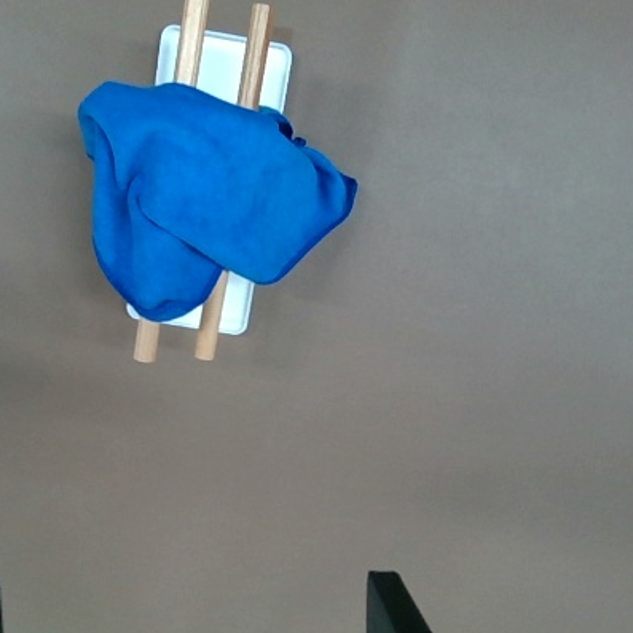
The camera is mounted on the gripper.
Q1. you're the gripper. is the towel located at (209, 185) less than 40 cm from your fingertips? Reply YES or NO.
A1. YES

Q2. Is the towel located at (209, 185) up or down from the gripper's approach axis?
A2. up

